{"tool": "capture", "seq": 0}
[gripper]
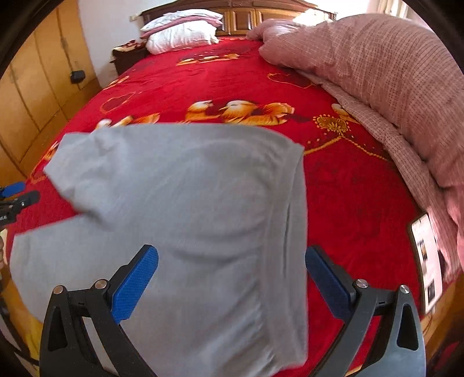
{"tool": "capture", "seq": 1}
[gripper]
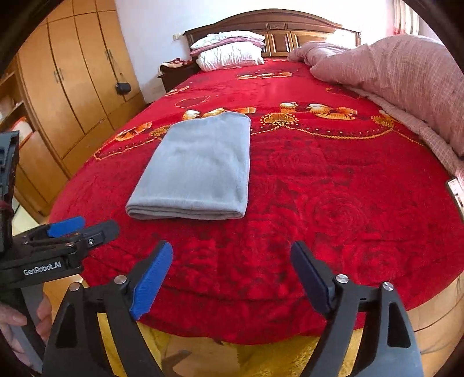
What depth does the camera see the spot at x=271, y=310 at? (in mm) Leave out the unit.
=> 134
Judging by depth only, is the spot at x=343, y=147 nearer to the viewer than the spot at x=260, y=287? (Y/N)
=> N
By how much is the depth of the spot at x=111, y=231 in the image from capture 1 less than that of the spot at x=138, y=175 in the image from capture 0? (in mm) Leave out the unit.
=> 95
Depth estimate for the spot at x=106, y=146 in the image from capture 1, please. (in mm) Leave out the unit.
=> 476
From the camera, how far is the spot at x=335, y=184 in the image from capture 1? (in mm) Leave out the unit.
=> 208
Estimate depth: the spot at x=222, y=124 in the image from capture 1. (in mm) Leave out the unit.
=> 292
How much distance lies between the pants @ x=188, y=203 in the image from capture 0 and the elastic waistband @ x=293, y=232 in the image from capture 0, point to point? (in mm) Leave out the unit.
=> 119
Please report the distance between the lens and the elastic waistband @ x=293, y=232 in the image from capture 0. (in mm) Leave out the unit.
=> 171
